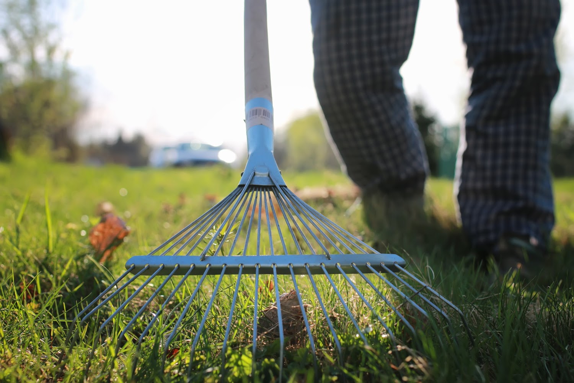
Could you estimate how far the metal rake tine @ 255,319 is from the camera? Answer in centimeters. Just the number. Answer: 43
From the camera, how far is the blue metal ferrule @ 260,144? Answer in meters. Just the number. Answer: 0.63
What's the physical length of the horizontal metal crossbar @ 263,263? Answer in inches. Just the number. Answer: 11
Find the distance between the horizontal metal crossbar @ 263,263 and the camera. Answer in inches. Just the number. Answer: 19
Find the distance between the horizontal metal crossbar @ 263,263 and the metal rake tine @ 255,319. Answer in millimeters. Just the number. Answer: 73
